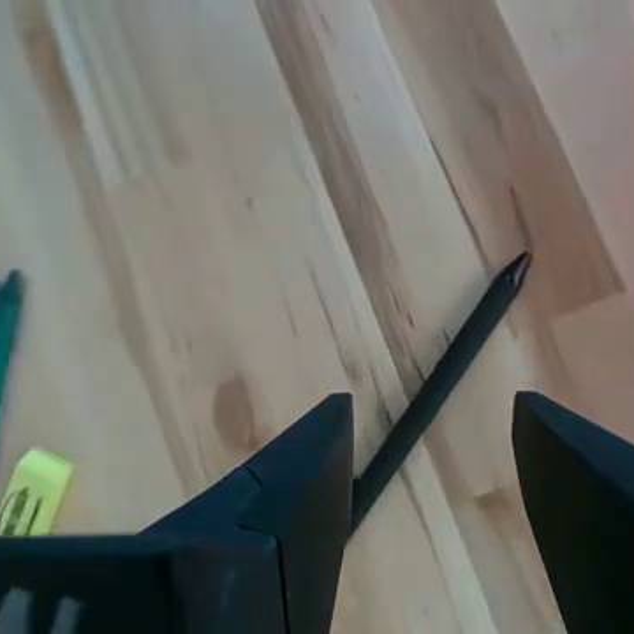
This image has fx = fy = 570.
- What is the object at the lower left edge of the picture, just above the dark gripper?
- A yellow-green block with dark markings
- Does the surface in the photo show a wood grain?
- Yes, it shows a wood grain.
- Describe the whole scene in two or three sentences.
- A wrist or hand-held camera looks down at a light wooden surface with darker streaks in the grain. A slim black pen-like object lies diagonally between the two dark gripper fingers at the bottom. At the left edge, a green object and a yellow-green block with dark markings are partly in view.
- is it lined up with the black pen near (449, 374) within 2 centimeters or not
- No
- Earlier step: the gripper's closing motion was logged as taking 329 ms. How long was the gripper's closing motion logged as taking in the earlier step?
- 329 ms
